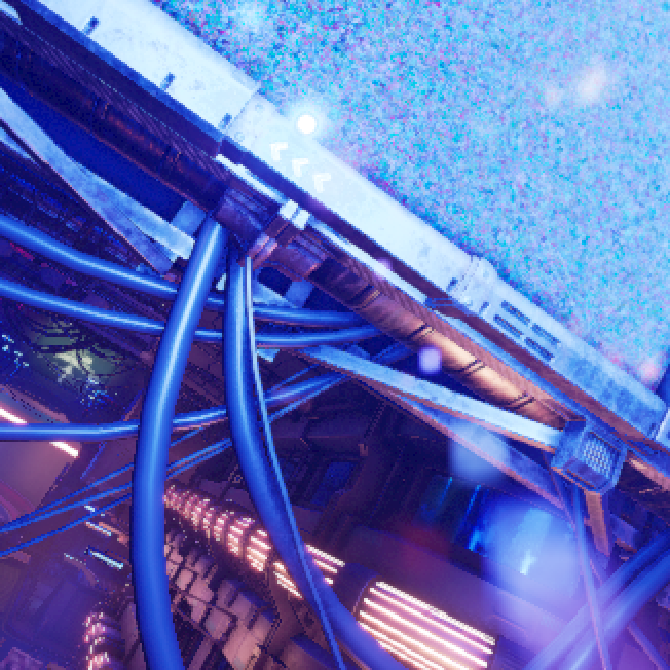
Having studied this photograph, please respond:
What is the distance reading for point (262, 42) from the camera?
3045 mm

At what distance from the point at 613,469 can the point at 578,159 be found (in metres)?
2.08

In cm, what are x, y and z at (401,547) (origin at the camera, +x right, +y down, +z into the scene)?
(106, 323, 1012)

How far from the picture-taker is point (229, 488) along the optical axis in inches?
824

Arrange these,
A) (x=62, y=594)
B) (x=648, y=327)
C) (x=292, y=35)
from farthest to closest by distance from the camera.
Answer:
(x=62, y=594), (x=648, y=327), (x=292, y=35)

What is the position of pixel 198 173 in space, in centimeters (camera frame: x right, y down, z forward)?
(-86, -104, 430)

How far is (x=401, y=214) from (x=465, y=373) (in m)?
2.15

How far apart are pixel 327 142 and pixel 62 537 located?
66.2m

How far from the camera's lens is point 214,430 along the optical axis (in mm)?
38658

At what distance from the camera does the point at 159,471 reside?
4.24 metres

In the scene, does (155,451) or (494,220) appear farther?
(155,451)

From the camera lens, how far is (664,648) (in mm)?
8745

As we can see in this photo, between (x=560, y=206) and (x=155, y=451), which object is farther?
(x=155, y=451)

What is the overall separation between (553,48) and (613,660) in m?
8.35

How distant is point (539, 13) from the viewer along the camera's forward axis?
3415mm

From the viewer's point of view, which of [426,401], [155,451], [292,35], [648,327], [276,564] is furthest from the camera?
[276,564]

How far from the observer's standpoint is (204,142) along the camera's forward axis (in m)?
2.97

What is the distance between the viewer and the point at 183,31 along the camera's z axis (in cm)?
280

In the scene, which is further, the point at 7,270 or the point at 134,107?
the point at 7,270

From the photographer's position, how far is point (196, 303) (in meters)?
4.46

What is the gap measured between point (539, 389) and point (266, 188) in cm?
211

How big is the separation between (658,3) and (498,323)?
2.23m

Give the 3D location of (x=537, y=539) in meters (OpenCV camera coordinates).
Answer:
(3.14, 3.13, 9.96)
